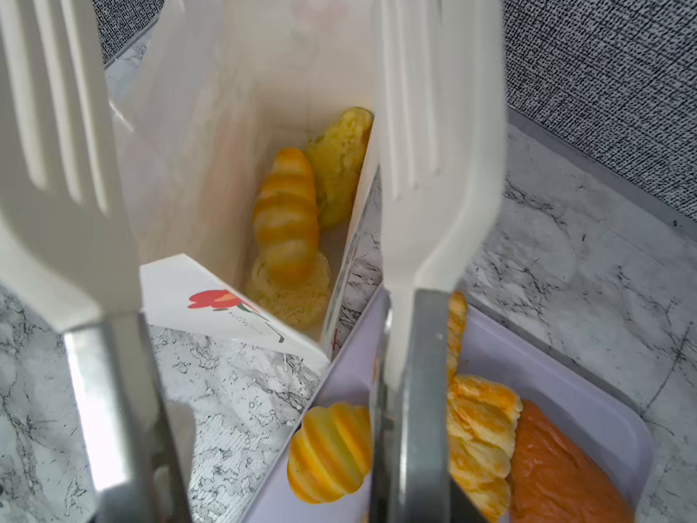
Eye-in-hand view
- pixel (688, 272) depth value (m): 0.418
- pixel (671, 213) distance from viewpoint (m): 0.435
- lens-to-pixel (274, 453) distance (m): 0.345
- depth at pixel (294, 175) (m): 0.271
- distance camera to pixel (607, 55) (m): 0.380
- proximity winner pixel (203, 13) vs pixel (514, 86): pixel (203, 13)
